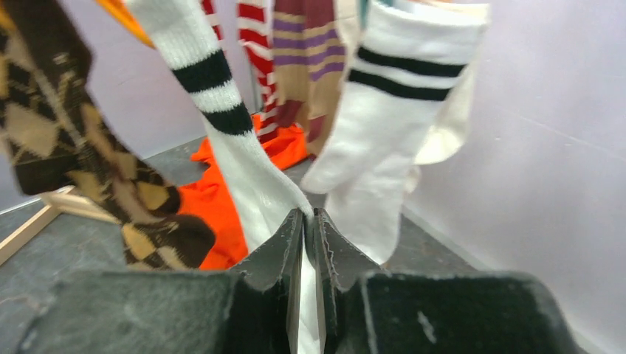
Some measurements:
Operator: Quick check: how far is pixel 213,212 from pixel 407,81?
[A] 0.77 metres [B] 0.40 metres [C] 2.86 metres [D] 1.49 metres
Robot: [B]
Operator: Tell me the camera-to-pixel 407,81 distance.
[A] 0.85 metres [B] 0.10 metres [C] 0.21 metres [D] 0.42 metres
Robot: [C]
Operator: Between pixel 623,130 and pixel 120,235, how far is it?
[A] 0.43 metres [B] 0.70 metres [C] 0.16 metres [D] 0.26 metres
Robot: [B]
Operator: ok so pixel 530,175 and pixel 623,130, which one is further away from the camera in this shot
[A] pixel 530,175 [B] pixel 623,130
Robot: [A]
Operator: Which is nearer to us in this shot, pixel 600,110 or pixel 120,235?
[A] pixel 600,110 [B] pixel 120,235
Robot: [A]
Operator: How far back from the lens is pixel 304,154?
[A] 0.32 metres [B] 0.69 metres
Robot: [B]
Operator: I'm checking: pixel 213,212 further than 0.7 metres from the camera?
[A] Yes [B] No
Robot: [B]
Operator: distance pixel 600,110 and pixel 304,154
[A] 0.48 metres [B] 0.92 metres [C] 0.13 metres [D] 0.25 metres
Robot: [A]
